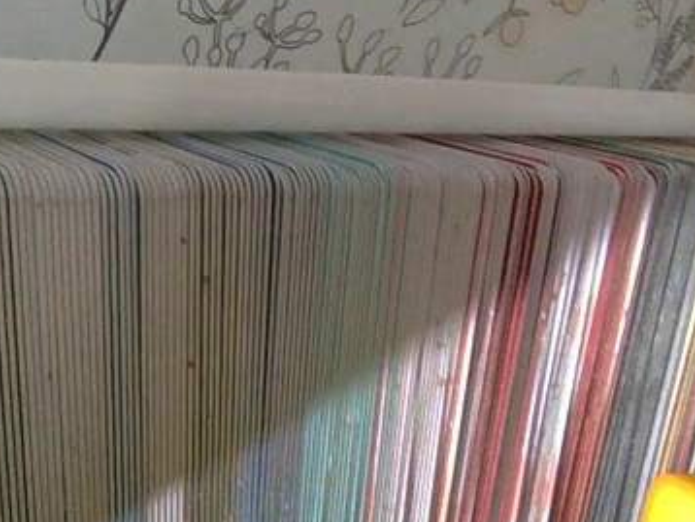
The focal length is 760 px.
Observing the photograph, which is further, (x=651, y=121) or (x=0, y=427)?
(x=651, y=121)

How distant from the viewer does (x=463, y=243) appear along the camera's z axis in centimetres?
11.1

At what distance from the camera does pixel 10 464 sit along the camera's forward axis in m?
0.084

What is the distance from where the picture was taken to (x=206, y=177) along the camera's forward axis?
86mm

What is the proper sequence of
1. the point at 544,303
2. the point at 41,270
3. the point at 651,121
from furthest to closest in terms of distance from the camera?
1. the point at 651,121
2. the point at 544,303
3. the point at 41,270

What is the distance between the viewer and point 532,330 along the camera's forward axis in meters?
0.126

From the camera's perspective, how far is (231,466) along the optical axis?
102 millimetres

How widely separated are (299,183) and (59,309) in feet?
0.105

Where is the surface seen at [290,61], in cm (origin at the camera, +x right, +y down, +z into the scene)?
(-1.1, -4.0, 14.9)

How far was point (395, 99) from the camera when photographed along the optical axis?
0.374ft

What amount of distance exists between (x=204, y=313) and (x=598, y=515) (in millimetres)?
102

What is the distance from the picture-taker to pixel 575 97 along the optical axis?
134 mm

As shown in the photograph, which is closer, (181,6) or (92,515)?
(92,515)

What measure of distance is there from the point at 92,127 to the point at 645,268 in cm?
9.6

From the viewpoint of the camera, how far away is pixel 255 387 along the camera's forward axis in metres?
0.099

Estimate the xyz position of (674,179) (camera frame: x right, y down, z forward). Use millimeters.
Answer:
(54, -14, 133)

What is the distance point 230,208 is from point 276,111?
2.2 centimetres

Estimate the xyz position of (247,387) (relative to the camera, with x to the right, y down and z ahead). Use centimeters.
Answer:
(-1.3, 1.6, 9.9)

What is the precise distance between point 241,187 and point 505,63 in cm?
10.9

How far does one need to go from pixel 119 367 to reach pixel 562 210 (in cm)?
7.0

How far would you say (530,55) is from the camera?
182mm

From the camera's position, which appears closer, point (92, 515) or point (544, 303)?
point (92, 515)

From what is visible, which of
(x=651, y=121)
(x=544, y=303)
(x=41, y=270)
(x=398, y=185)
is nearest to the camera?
(x=41, y=270)
